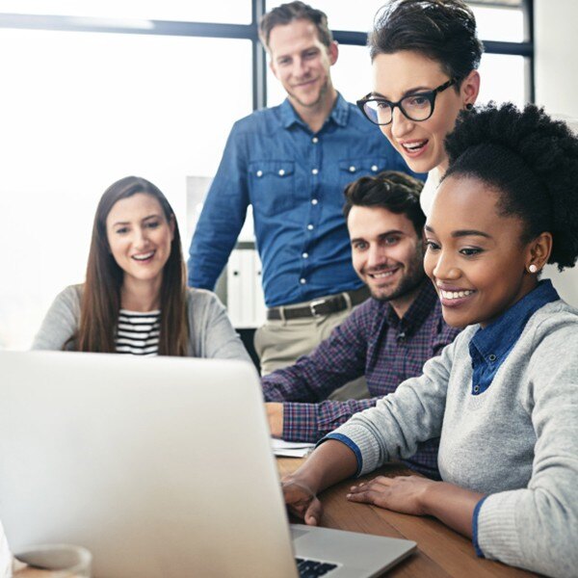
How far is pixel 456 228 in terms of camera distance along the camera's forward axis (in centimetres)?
109

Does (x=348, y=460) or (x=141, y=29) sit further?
(x=141, y=29)

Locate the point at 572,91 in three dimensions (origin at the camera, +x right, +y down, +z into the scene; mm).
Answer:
(1450, -1007, 3904)

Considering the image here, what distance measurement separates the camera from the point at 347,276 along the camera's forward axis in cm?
267

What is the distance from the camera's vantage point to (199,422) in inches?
26.0

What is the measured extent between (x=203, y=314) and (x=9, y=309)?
5.31ft

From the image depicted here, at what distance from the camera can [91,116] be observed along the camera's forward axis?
356 cm

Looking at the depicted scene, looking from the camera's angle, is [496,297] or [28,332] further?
[28,332]

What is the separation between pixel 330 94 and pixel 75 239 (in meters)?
1.51

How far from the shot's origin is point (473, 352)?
1135 mm

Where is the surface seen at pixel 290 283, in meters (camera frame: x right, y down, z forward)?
(0.01, -0.02, 2.71)

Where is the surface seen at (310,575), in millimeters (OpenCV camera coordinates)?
(22, 297, 791)

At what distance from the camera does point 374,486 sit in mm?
1104

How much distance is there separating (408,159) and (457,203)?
64 centimetres

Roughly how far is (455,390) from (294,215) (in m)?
1.65

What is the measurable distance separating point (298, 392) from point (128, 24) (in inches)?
89.4

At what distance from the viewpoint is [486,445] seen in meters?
1.04

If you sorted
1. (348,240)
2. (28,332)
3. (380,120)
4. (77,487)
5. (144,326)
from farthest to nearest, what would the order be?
(28,332), (348,240), (144,326), (380,120), (77,487)

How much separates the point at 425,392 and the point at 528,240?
12.3 inches

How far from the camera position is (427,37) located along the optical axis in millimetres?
1597

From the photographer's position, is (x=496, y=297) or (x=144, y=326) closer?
(x=496, y=297)

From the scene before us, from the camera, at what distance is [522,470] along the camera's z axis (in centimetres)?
100

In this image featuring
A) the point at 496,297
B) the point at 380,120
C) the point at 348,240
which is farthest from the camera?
the point at 348,240
